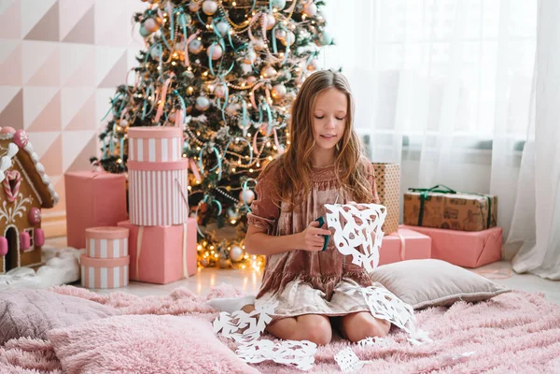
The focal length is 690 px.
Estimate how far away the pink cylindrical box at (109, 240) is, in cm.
295.9
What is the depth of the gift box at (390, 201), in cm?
346.3
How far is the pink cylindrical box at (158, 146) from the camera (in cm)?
304.1
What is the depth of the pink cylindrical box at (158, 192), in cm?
304.9
